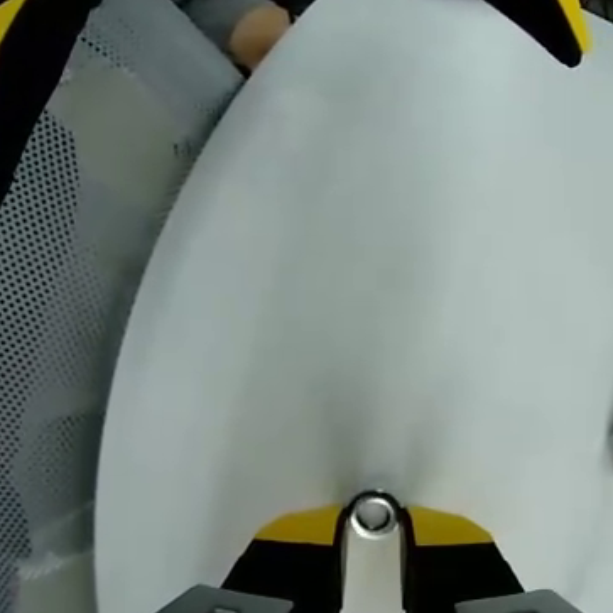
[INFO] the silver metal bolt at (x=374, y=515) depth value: 11.9 cm
